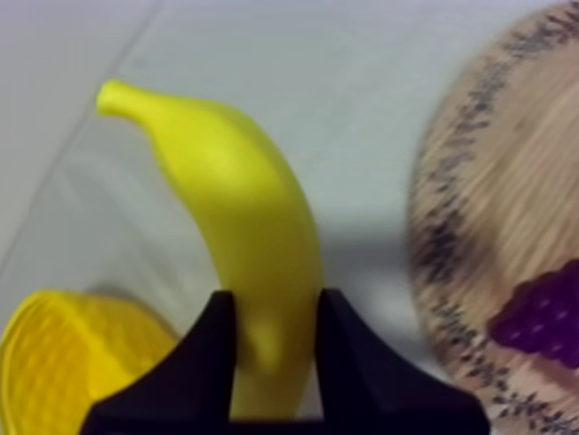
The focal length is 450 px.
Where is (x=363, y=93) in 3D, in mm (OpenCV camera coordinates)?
(55, -91, 318)

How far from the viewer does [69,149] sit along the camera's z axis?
0.444 m

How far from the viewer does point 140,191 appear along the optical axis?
396 millimetres

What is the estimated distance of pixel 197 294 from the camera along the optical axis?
1.204ft

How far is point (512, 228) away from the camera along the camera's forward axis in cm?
27.2

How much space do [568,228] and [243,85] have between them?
0.890ft

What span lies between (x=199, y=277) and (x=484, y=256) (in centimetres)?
22.5

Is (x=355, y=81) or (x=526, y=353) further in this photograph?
(x=355, y=81)

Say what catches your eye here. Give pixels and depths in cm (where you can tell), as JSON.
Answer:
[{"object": "board", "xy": [528, 139], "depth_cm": 26.9}, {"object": "basket", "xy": [73, 358], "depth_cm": 37.4}, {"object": "banana", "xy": [239, 208]}]

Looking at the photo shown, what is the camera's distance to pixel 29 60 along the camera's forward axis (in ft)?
1.156

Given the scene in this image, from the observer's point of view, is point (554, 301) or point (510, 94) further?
point (510, 94)

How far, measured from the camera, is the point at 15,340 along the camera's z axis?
306 millimetres

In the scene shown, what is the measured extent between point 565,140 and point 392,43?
0.145 m

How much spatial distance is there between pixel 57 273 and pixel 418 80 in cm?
41.1

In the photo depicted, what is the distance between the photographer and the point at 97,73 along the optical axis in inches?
16.60

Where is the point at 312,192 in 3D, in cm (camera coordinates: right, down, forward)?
(1.7, -1.8, 32.9)

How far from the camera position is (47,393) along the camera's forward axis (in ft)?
1.162

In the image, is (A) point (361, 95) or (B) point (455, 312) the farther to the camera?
(A) point (361, 95)
